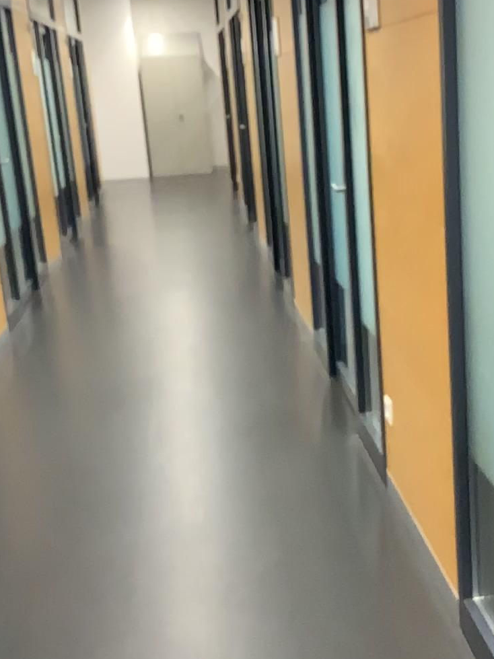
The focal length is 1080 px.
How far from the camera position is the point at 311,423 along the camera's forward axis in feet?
14.9

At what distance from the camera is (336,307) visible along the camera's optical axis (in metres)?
4.47

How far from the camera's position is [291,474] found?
13.1 ft

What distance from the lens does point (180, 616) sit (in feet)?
9.88

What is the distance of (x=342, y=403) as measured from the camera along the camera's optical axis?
455 cm

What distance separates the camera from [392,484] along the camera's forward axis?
3.46 m

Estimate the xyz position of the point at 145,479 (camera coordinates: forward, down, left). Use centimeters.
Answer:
(406, 56, 38)

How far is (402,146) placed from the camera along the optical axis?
2779mm

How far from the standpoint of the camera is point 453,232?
109 inches

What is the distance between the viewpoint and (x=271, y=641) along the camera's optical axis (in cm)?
283
